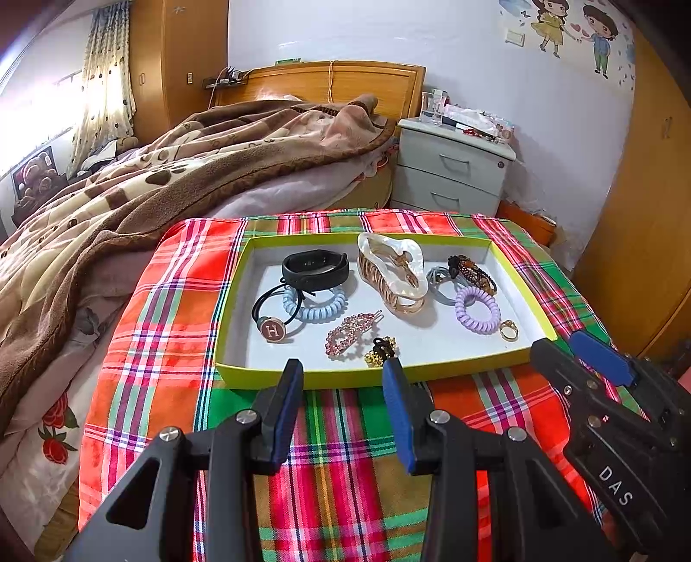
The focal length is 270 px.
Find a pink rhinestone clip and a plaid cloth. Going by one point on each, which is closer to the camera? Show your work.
Pink rhinestone clip: pixel (347, 335), depth ~ 20.9 cm
Plaid cloth: pixel (345, 475), depth ~ 13.8 cm
Depths: 13.8 < 20.9
Closer to the camera: plaid cloth
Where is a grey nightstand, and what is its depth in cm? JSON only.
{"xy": [449, 172], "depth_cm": 76.1}
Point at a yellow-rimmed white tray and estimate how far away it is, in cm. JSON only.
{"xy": [311, 377], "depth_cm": 16.2}
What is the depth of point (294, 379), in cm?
10.1
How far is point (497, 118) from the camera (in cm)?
78.8
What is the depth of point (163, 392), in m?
0.162
